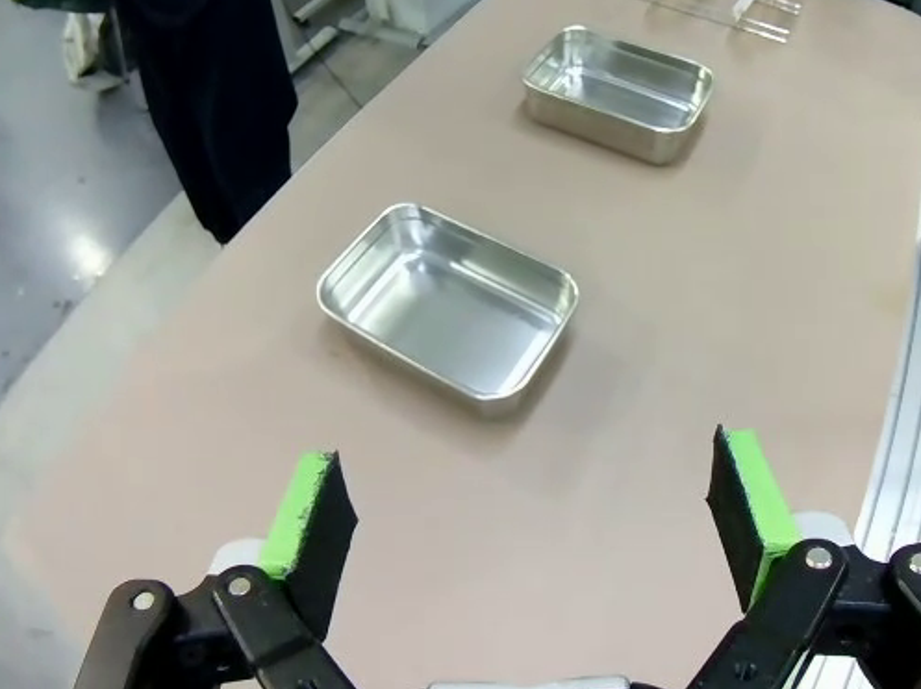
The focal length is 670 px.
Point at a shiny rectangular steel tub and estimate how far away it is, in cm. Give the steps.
Pixel: (449, 300)
Endpoints: (354, 241), (545, 355)
Apparent span = √((545 - 354)² + (355 - 241)²) = 222 px
True span ≈ 18.0 cm
Distance = focal length · true span / apparent span = 670 · 18.0 / 222 = 54.3 cm
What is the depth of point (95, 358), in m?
1.551
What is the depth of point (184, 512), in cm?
44.6
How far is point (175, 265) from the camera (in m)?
1.731
